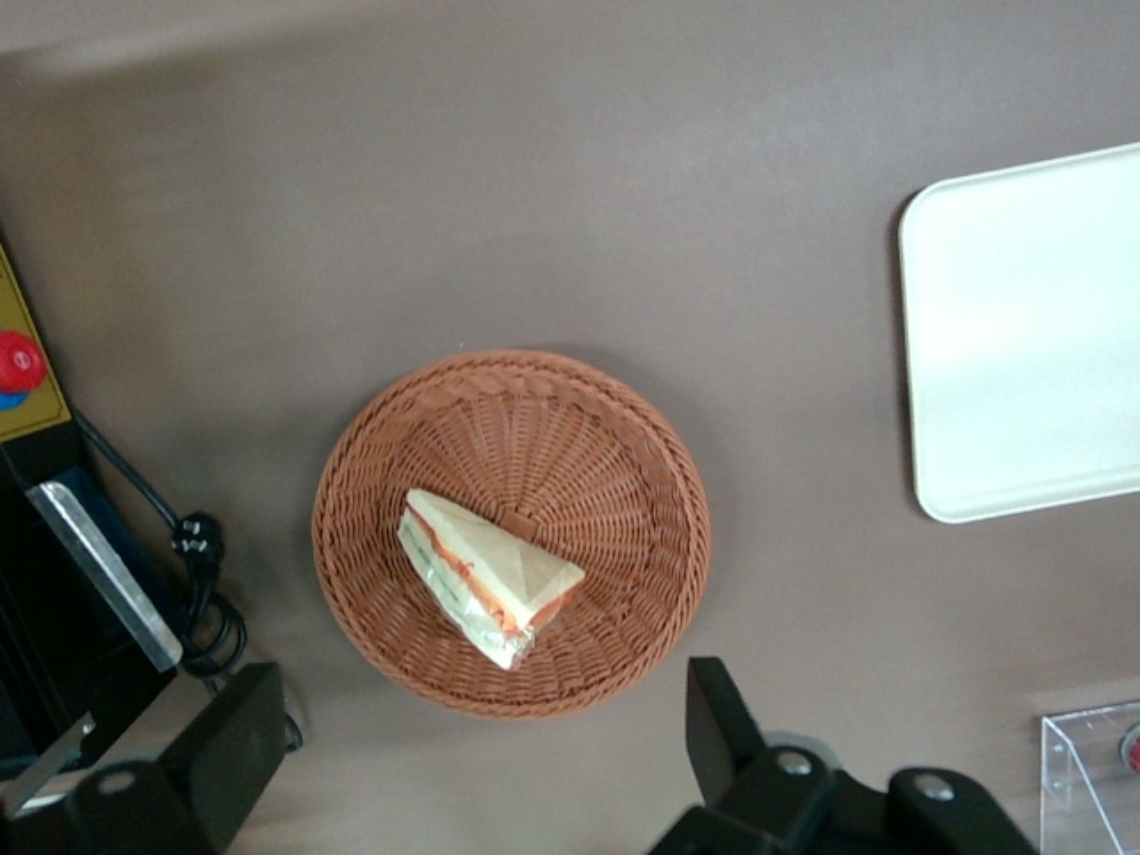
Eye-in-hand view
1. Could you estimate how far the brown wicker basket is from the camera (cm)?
53.3
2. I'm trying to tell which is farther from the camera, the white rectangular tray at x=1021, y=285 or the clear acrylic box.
clear acrylic box
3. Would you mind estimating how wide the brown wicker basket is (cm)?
29.1
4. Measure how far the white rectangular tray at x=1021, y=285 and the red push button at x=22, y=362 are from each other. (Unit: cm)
71.0
